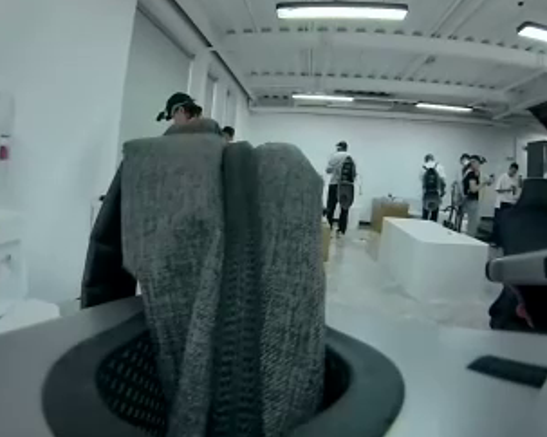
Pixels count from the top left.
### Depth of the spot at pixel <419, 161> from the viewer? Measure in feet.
approximately 16.8ft

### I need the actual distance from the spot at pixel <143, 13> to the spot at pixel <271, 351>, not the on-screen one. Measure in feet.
approximately 9.3ft

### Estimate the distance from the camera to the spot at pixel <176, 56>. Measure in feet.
approximately 8.7ft

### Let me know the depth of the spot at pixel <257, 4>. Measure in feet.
approximately 7.7ft

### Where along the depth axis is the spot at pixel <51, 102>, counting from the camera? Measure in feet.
approximately 3.5ft

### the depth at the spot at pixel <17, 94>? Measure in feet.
approximately 2.8ft

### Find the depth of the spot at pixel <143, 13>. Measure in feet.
approximately 6.0ft

